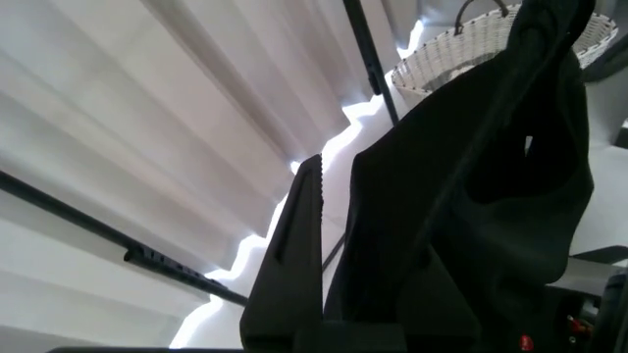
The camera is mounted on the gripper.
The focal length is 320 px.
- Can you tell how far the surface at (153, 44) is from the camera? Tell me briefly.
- That's 84.5 centimeters.
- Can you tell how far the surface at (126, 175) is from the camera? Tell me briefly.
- That's 92.0 centimeters.
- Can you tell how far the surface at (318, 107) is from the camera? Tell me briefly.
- That's 133.5 centimeters.
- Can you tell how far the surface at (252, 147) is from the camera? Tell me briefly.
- That's 118.9 centimeters.
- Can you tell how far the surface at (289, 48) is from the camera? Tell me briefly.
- That's 114.6 centimeters.
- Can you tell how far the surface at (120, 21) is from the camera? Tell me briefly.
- That's 76.2 centimeters.
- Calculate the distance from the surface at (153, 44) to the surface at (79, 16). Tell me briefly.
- Straight line: 17.1 centimeters.
